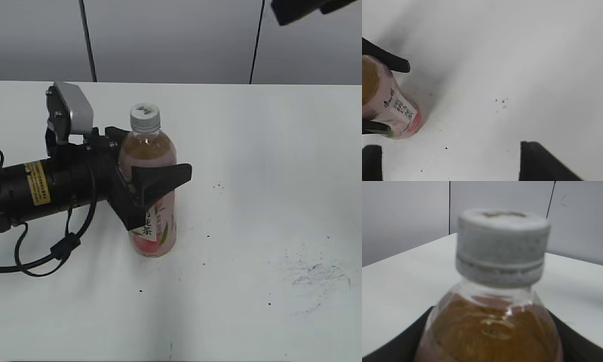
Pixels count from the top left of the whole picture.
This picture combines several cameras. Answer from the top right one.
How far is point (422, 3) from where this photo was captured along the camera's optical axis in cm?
48.4

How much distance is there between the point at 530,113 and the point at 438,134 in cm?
12.7

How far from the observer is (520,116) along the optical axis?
0.434 metres

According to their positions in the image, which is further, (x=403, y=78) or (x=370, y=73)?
(x=403, y=78)

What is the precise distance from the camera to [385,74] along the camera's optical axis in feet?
0.954

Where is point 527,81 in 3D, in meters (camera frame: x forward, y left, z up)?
(0.446, -0.061, 0.013)

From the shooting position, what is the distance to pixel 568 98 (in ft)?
1.434

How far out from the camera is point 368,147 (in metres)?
0.109

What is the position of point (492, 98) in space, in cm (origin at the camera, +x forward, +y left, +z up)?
(44.2, -1.3, -1.0)

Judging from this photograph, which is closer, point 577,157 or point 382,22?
point 577,157

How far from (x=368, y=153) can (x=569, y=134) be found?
356 millimetres

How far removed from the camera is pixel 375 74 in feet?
0.904

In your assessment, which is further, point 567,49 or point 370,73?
point 567,49

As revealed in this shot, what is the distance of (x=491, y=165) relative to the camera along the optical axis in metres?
0.419

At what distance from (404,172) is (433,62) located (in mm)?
160

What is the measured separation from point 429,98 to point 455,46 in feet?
0.279

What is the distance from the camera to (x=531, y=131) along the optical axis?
1.405 feet

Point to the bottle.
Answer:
[377, 90]
